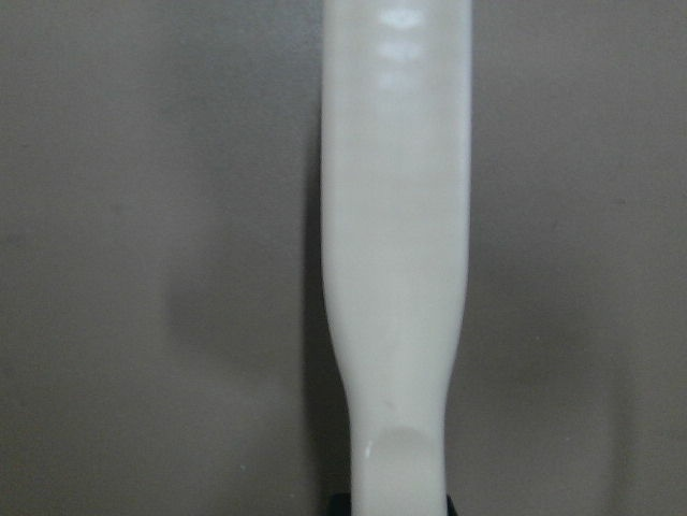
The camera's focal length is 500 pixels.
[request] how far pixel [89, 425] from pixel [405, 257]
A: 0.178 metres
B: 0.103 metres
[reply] A: 0.178 metres
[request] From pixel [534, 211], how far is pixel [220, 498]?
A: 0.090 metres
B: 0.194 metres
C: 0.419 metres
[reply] B: 0.194 metres
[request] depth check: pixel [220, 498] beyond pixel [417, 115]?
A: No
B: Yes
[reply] B: Yes
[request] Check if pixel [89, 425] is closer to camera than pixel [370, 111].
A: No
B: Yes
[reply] A: No
